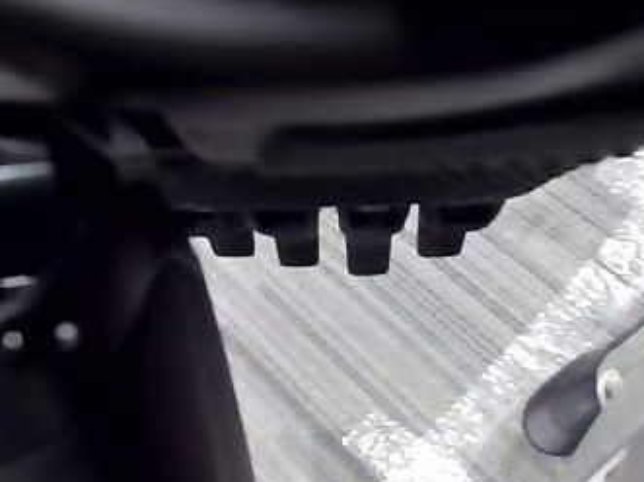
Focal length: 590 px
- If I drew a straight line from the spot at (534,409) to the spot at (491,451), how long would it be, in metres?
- Approximately 0.069 m.
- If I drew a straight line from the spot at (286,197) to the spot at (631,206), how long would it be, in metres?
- Approximately 0.597 m.
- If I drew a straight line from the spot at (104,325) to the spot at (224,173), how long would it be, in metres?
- Approximately 0.024 m.
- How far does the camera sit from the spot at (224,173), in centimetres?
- 6.9 cm from the camera.
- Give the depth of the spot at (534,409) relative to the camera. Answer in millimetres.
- Roughly 541 mm.
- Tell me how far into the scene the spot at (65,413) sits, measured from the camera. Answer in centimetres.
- Its depth is about 4.7 cm.
